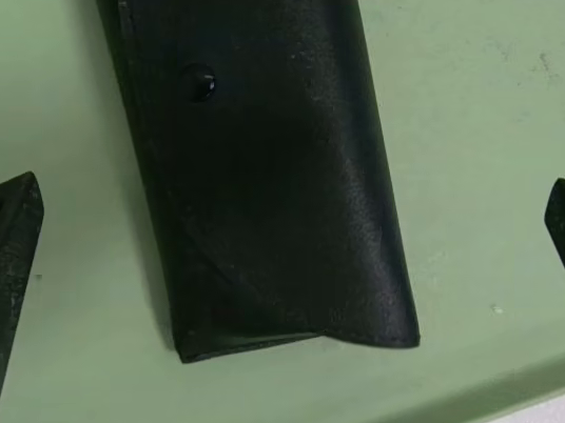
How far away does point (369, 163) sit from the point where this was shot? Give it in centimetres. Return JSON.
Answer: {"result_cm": 18.9}
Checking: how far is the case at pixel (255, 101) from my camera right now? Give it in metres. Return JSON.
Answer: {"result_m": 0.181}
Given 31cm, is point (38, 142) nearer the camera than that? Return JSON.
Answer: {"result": true}
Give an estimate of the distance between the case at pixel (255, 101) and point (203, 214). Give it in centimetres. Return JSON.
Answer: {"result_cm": 3.3}
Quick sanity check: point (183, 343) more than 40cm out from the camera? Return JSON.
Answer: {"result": false}
